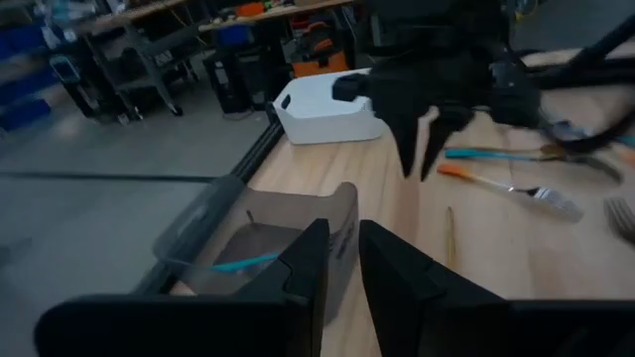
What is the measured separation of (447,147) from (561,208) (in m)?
0.18

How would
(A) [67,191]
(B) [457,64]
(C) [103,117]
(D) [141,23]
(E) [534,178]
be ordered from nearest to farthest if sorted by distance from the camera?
(B) [457,64] → (E) [534,178] → (A) [67,191] → (D) [141,23] → (C) [103,117]

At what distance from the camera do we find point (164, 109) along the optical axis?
141.31 inches

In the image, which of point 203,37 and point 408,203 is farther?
point 203,37

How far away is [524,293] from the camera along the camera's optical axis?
0.957ft

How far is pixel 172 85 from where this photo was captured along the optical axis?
385.3 centimetres

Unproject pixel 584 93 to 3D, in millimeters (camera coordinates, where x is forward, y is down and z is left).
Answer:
(528, -146, -442)

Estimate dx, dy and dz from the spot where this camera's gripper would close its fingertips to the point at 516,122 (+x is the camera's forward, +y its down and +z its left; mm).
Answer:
(130, -63, -138)

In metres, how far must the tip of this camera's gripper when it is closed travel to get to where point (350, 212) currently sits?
0.24

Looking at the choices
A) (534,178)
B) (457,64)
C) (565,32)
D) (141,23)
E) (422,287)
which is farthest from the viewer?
(141,23)

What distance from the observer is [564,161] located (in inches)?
16.15

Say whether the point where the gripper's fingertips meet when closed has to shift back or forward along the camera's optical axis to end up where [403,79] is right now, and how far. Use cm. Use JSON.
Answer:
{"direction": "forward", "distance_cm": 12.1}

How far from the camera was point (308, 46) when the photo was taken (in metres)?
2.65

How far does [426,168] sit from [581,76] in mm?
437

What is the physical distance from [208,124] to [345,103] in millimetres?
2623

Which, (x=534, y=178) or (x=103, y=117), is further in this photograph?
(x=103, y=117)

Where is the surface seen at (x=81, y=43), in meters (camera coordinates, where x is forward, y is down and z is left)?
(3.106, -1.354, 2.324)

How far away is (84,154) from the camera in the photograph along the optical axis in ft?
10.04

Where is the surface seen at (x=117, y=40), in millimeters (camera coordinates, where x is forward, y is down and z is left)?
(3257, -1449, 2069)

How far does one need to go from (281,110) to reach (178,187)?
6.175ft

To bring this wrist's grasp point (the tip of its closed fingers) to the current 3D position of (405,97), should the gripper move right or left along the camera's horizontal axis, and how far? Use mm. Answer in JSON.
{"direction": "right", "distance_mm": 54}

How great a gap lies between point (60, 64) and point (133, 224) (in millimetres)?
2383

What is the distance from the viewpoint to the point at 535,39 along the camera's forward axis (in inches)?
111.42

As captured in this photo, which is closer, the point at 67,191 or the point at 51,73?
the point at 67,191

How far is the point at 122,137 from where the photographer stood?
320.7cm

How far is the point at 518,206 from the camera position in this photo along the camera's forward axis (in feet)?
1.22

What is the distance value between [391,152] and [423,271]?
1.522 feet
